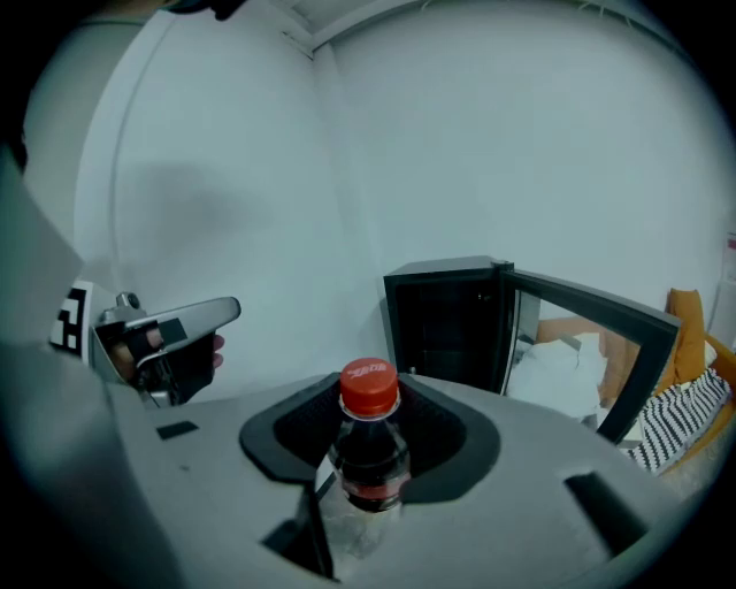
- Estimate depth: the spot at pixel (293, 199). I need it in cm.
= 64.3
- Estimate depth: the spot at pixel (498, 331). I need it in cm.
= 41.0
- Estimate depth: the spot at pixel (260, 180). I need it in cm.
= 50.5
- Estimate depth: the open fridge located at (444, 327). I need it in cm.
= 79.4
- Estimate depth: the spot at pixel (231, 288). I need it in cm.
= 43.2
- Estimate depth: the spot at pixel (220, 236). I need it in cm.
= 39.9
